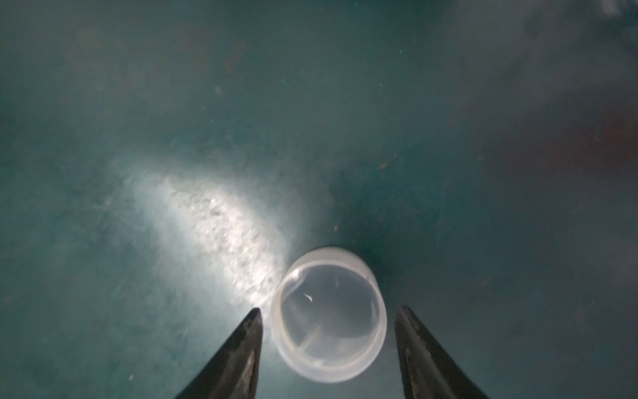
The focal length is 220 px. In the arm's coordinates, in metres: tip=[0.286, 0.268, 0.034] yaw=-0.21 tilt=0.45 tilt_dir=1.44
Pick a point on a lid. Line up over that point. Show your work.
Lid: at (331, 338)
Spot straight below the gripper: (329, 300)
Error right in the picture ≈ 0.001 m
Error up in the picture ≈ -0.018 m
Picture right, in the arm's axes = (cos(yaw), sin(yaw)) = (cos(-0.21), sin(-0.21)) = (0.978, -0.208)
Picture up, in the arm's axes = (-sin(yaw), cos(yaw)) = (0.208, 0.978)
Move = error right * picture right + error up * picture up = 0.001 * (0.978, -0.208) + (-0.018) * (0.208, 0.978) = (-0.003, -0.018) m
New position = tip + move = (0.286, 0.268) + (-0.003, -0.018) = (0.283, 0.250) m
Length of the move = sqrt((-0.003)^2 + (-0.018)^2) = 0.018 m
Lined up already (within 0.02 m)? 0.018 < 0.02, so yes
